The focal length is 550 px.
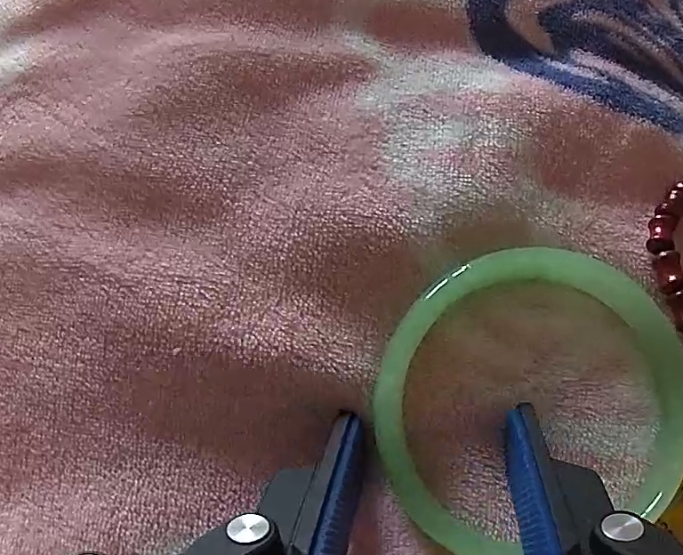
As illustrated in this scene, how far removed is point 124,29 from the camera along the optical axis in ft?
0.503

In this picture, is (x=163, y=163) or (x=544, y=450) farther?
(x=163, y=163)

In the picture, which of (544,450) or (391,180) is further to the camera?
(391,180)

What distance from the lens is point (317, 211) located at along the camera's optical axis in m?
0.128

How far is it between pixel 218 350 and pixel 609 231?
3.95 inches

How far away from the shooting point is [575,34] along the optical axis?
0.153 m

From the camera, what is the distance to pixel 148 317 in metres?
0.118

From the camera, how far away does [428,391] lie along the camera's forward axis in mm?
114

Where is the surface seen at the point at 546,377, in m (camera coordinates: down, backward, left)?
(0.022, -0.114, -0.045)

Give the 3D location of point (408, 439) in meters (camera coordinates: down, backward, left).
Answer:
(0.034, -0.110, -0.013)

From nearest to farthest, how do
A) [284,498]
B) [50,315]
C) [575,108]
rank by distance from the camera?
1. [284,498]
2. [50,315]
3. [575,108]

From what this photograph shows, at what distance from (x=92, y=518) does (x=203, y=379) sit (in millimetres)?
40

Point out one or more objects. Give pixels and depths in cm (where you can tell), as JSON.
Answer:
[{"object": "blanket", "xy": [122, 220], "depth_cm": 12.8}, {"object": "bangle", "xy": [391, 397]}]

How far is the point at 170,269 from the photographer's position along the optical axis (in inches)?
4.85

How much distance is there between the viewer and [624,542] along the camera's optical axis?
2.58 inches

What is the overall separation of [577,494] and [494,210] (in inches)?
2.81

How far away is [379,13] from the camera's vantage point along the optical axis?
15.3 cm

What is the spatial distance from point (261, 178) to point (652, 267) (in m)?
0.102
